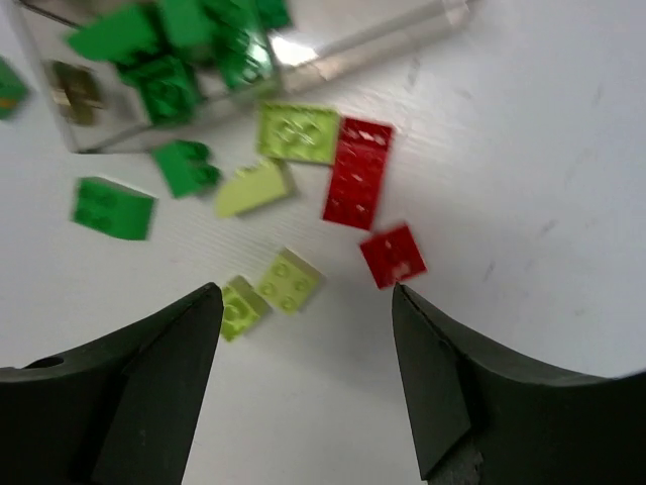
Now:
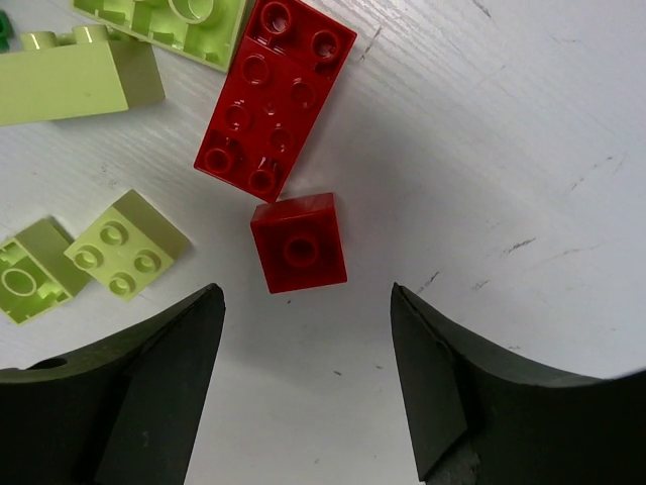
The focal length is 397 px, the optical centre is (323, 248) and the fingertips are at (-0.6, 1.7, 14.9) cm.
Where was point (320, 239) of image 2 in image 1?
[403, 247]
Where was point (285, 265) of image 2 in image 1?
[384, 268]
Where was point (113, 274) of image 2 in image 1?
[282, 297]
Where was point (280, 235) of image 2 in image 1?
[378, 249]
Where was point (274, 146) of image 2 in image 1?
[363, 196]
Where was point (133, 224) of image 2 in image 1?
[290, 263]
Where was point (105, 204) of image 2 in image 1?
[270, 259]
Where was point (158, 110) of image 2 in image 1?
[296, 197]
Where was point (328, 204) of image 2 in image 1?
[403, 225]
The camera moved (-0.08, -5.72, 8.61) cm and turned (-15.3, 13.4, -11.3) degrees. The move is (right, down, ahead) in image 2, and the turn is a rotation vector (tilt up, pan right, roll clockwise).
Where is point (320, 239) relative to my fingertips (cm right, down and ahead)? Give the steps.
Same point in image 1: (403, 247)
Lens distortion: small
Without the rotation = (403, 247) rotated by (15.3, -13.4, 11.3) degrees = (319, 147)
Shift in y = 147 - 239 = -92 px
Pixels from centre = 147 - 248 = -101 px
Depth = (focal length · move down - pixels from centre · move ahead) / shift = (397 · (-5.72) - (-101) · 8.61) / (-92) = (-2270.84 - (-869.61)) / (-92) = -1401.23 / (-92) = 15.2 cm
Right of the camera = (x - centre x) · depth / focal length = (320 - 323) · 15.2 / 397 = -0.1 cm
Down from the camera = (y - centre y) · depth / focal length = (239 - 248) · 15.2 / 397 = -0.3 cm
From the fingertips = (right, down, depth) - fingertips = (-0.1, -0.3, 15.2) - (-0.6, 1.7, 14.9) = (0.5, -2.0, 0.3) cm
Between the fingers? no
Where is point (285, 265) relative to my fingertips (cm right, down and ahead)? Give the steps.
Same point in image 1: (384, 268)
Lens distortion: small
Without the rotation = (384, 268) rotated by (15.3, -13.4, 11.3) degrees = (296, 164)
Shift in y = 164 - 265 = -101 px
Pixels from centre = 164 - 248 = -84 px
Depth = (focal length · move down - pixels from centre · move ahead) / shift = (397 · (-5.72) - (-84) · 8.61) / (-101) = (-2270.84 - (-723.24)) / (-101) = -1547.6 / (-101) = 15.3 cm
Right of the camera = (x - centre x) · depth / focal length = (285 - 323) · 15.3 / 397 = -1.5 cm
Down from the camera = (y - centre y) · depth / focal length = (265 - 248) · 15.3 / 397 = 0.7 cm
From the fingertips = (right, down, depth) - fingertips = (-1.5, 0.7, 15.3) - (-0.6, 1.7, 14.9) = (-0.9, -1.0, 0.4) cm
Between the fingers? maybe
